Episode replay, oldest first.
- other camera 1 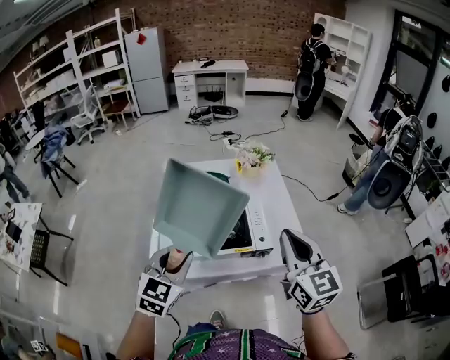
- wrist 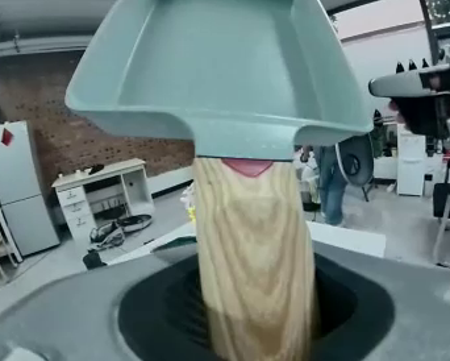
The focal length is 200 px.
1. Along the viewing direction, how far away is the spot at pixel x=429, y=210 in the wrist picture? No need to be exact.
5 ft
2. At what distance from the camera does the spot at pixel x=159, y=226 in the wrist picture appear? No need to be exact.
8 ft
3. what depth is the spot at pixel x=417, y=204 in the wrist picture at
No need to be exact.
5 ft
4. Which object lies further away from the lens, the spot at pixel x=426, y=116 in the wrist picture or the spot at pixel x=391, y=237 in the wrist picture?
the spot at pixel x=391, y=237 in the wrist picture
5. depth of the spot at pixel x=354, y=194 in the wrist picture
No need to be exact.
7 ft
